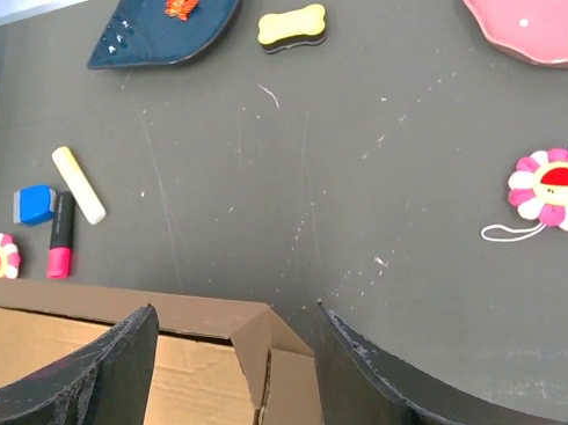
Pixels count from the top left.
Operator: In the camera image, with column numbers increasing leftward, does the flower toy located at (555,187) have a smaller or larger column number than the gripper?
Robot: smaller
Operator: Imagine arms parked at each side of the frame. Which arm, left or right, would need to stretch more to reach the flower toy?
Robot: left
